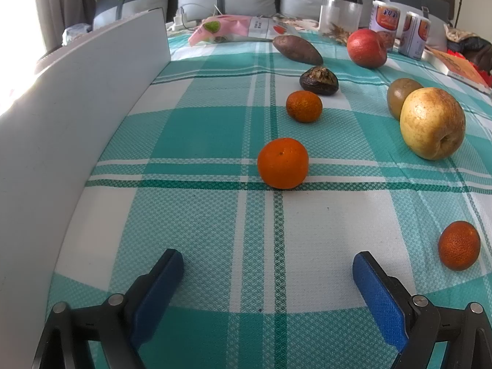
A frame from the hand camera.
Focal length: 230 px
**Question:** How far do you reckon the apple at <432, 121> is from the dark wrinkled fruit at <319, 80>?
**Answer:** Roughly 4.8 inches

**Question:** How wide does the small orange mandarin at <282, 161> measure?
**Answer:** Roughly 1.2 inches

**Question:** Which is nearer to the camera, would you say: the dark wrinkled fruit at <319, 80> or the apple at <432, 121>?
**Answer:** The apple

